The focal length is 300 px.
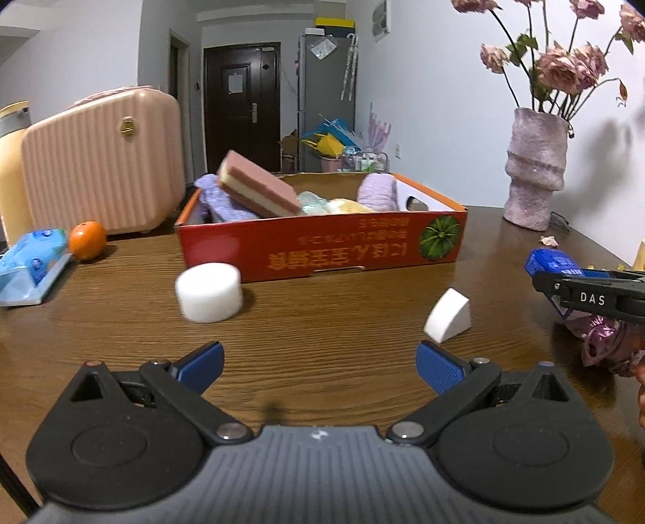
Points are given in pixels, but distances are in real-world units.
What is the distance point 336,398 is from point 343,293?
0.129m

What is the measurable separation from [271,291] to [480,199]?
1.016 metres

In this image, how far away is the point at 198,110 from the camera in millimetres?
3863

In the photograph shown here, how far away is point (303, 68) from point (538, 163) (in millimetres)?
2731

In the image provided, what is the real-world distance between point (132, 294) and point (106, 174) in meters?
0.230

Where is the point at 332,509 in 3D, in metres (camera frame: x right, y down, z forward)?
(0.002, 0.039, 0.038)

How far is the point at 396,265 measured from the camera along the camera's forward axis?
350 mm

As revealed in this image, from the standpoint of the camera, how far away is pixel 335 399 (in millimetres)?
190

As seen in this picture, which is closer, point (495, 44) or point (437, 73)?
point (495, 44)

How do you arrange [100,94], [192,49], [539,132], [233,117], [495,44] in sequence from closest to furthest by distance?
[100,94]
[539,132]
[495,44]
[192,49]
[233,117]

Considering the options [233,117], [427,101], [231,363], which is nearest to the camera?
[231,363]

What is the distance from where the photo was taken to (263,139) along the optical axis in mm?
4400

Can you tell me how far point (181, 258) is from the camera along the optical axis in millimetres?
367

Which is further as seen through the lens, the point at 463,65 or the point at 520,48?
the point at 463,65

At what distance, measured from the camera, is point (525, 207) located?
50.0 centimetres

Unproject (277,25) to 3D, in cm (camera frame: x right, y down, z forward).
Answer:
(-66.3, -373.5, 346.6)

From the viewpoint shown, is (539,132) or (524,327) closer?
(524,327)

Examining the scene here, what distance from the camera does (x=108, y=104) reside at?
316 millimetres

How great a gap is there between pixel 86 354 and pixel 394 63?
2149 mm

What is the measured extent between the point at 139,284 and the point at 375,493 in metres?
0.350

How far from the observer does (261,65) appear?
380.4cm

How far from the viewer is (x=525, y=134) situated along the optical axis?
0.444 m

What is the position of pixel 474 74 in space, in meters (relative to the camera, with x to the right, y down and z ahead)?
(0.603, -0.765, 0.891)
